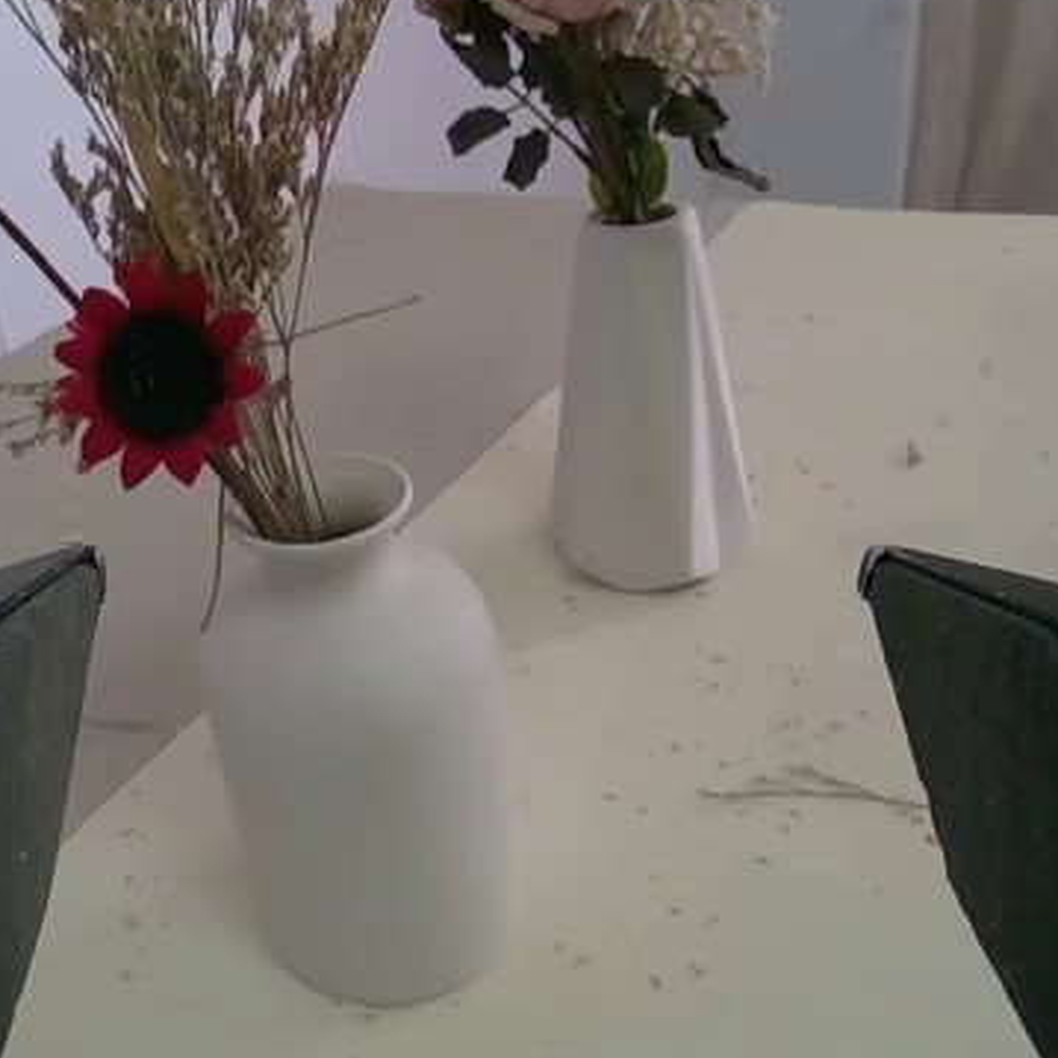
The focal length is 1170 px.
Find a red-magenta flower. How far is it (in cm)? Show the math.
Position in the image: (160, 378)
Opposite edges: (72, 336), (238, 419)
Apparent size = sqrt((238 - 72)**2 + (419 - 336)**2) = 186 px
Physical size ~ 3.7 cm
Depth = focal length * physical size / apparent size = 1170 * 3.7 / 186 = 23.3 cm
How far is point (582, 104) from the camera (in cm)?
37.8
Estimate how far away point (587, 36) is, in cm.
36.0
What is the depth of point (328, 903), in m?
0.298
